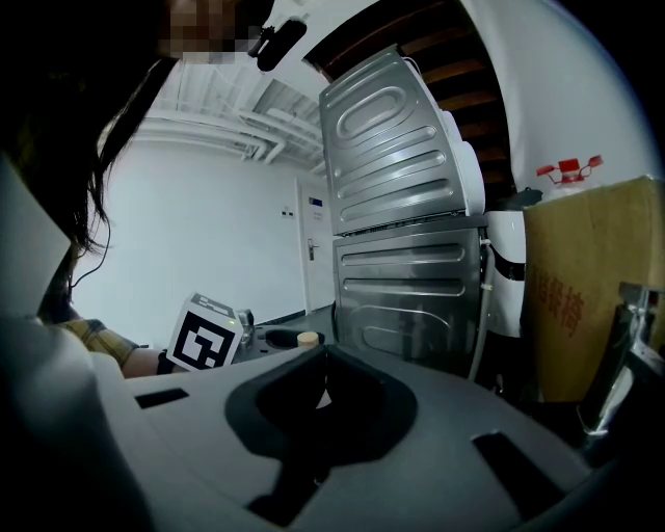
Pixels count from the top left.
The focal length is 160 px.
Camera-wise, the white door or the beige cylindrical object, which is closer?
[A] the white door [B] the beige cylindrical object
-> B
